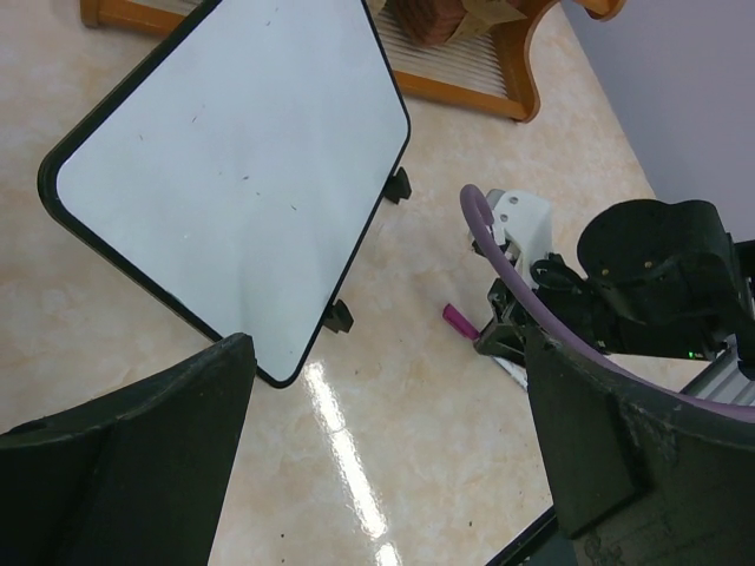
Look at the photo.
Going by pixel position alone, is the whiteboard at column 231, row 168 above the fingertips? Yes.
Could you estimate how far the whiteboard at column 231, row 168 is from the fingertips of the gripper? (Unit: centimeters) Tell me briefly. The whiteboard at column 231, row 168 sits 17.9 centimeters from the gripper's fingertips.
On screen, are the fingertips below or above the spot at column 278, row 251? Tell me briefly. In the camera image, the fingertips are below the spot at column 278, row 251.
